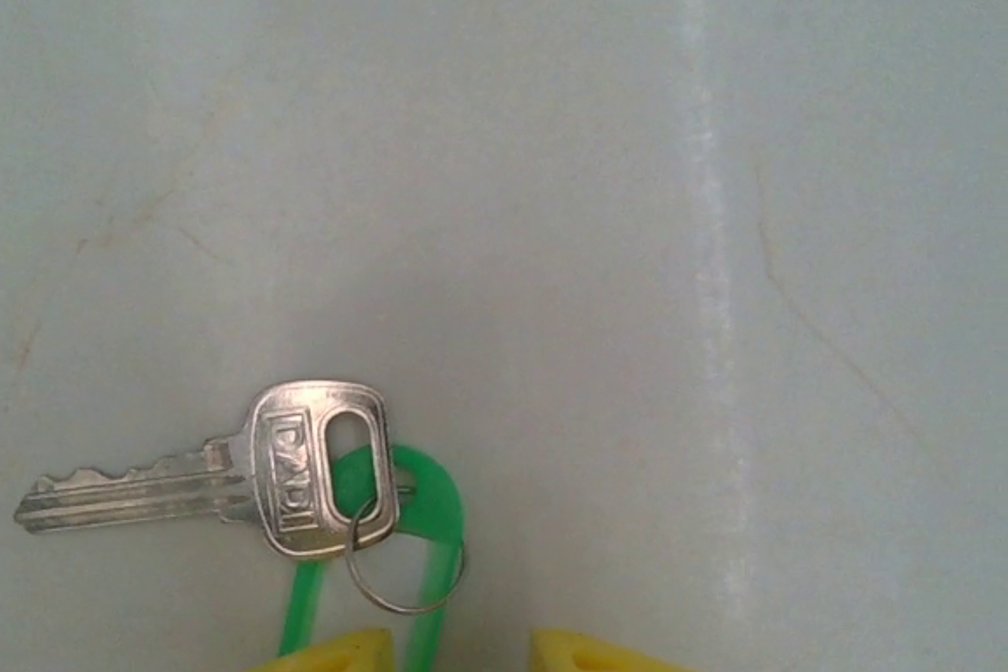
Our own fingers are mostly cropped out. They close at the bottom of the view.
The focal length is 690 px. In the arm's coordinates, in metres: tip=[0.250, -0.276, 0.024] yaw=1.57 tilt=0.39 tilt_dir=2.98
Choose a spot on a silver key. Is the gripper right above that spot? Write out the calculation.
Silver key: pixel (262, 477)
Spot straight below the gripper: (458, 639)
Gap right in the picture ≈ -0.028 m
Gap up in the picture ≈ 0.026 m
Picture right, in the arm's axes = (cos(yaw), sin(yaw)) = (cos(1.57), sin(1.57)) = (0.001, 1.000)
Picture up, in the arm's axes = (-sin(yaw), cos(yaw)) = (-1.000, 0.001)
Move = gap right × picture right + gap up × picture up = -0.028 × (0.001, 1.000) + 0.026 × (-1.000, 0.001) = (-0.026, -0.028) m
Target = tip + move = (0.250, -0.276) + (-0.026, -0.028) = (0.224, -0.304) m
Length of the move = √((-0.026)² + (-0.028)²) = 0.038 m
Lined up (within 0.02 m)? 0.038 ≥ 0.02, so no
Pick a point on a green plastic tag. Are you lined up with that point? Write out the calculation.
Green plastic tag: pixel (433, 514)
Spot straight below the gripper: (458, 639)
Gap right in the picture ≈ -0.004 m
Gap up in the picture ≈ 0.020 m
Picture right, in the arm's axes = (cos(yaw), sin(yaw)) = (cos(1.57), sin(1.57)) = (0.001, 1.000)
Picture up, in the arm's axes = (-sin(yaw), cos(yaw)) = (-1.000, 0.001)
Move = gap right × picture right + gap up × picture up = -0.004 × (0.001, 1.000) + 0.020 × (-1.000, 0.001) = (-0.020, -0.004) m
Target = tip + move = (0.250, -0.276) + (-0.020, -0.004) = (0.230, -0.280) m
Length of the move = √((-0.020)² + (-0.004)²) = 0.02040 m
Lined up (within 0.02 m)? 0.02040 ≥ 0.02, so no
